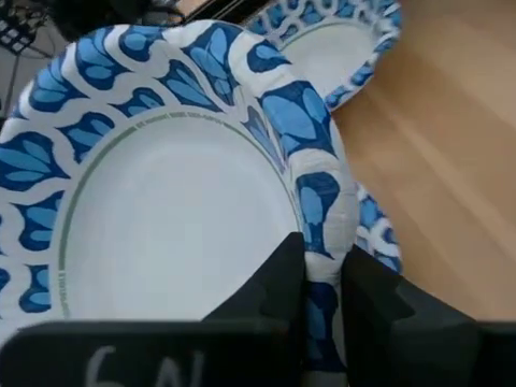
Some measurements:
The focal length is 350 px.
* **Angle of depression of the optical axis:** 47 degrees
